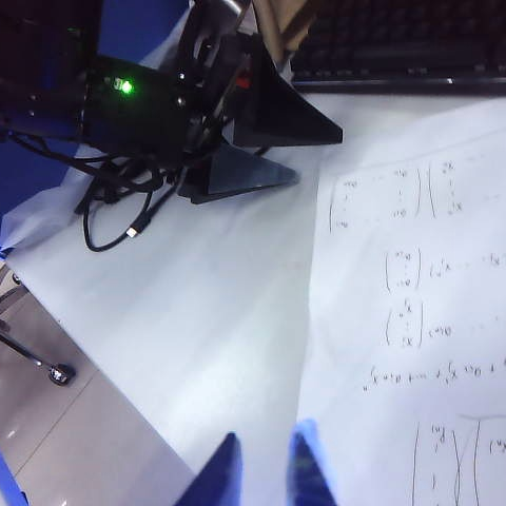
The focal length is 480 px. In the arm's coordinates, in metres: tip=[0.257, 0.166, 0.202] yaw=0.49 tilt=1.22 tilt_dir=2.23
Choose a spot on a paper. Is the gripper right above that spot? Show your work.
Paper: at (473, 371)
Where the gripper would land: below the picture
Offset right in the picture ≈ 0.022 m
Offset up in the picture ≈ 0.079 m
Picture right, in the arm's axes = (cos(yaw), sin(yaw)) = (cos(0.49), sin(0.49)) = (0.882, 0.471)
Picture up, in the arm's axes = (-sin(yaw), cos(yaw)) = (-0.471, 0.882)
Move = offset right × picture right + offset up × picture up = 0.022 × (0.882, 0.471) + 0.079 × (-0.471, 0.882) = (-0.018, 0.080) m
New position = tip + move = (0.257, 0.166) + (-0.018, 0.080) = (0.239, 0.246) m
Length of the move = √((-0.018)² + 0.080²) = 0.082 m
Lined up (within 0.02 m)? 0.082 ≥ 0.02, so no
